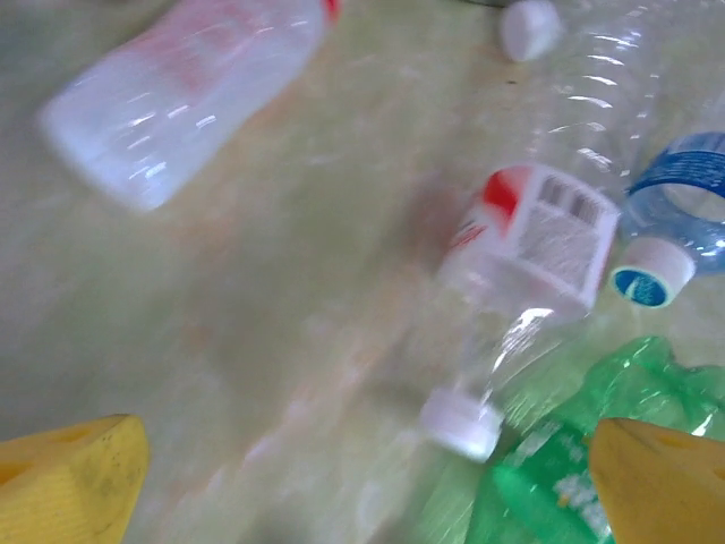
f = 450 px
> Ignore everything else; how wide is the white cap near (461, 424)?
2.2 centimeters
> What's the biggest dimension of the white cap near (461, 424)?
3.1 centimeters
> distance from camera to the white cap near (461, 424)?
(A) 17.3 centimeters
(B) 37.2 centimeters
(A)
